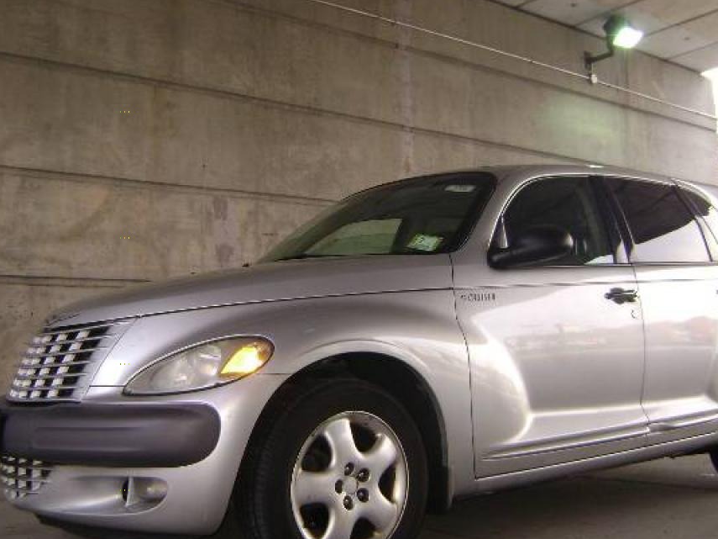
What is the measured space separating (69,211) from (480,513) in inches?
177

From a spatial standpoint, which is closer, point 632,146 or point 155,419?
point 155,419

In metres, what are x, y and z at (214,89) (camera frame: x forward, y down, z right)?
(8.10, -1.70, -1.37)

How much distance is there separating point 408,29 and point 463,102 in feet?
3.57

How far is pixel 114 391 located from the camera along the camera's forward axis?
301 centimetres

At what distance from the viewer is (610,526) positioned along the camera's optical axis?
13.3 feet

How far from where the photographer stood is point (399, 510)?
321 centimetres

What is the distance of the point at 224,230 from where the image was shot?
807 cm

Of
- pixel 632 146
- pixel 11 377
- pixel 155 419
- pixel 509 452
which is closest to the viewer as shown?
pixel 155 419

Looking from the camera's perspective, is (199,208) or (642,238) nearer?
(642,238)

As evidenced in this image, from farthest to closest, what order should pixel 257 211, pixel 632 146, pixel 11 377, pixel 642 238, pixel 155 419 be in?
pixel 632 146
pixel 257 211
pixel 11 377
pixel 642 238
pixel 155 419

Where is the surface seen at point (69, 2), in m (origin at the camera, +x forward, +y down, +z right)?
(7.31, -2.27, -2.47)

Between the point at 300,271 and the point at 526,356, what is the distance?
1070mm

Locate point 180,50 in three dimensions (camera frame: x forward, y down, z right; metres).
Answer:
(7.89, -2.02, -1.65)

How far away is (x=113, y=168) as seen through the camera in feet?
24.5

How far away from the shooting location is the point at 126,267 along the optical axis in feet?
24.6

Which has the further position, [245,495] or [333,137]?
[333,137]

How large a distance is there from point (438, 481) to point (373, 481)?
1.29ft

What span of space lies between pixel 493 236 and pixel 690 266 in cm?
147

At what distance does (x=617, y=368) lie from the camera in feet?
13.2

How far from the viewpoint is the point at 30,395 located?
3317 mm

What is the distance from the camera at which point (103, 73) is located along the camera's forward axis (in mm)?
7474

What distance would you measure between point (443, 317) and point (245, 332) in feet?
2.87
